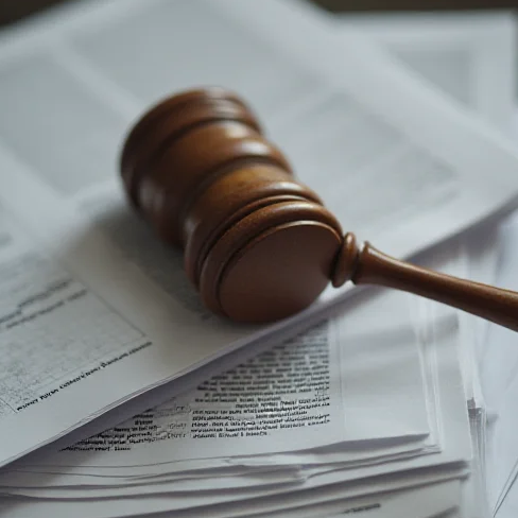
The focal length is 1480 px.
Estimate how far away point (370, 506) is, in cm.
43.5
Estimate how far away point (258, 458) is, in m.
0.44
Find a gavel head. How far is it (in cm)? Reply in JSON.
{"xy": [229, 207], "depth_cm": 46.3}
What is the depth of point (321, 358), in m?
0.47
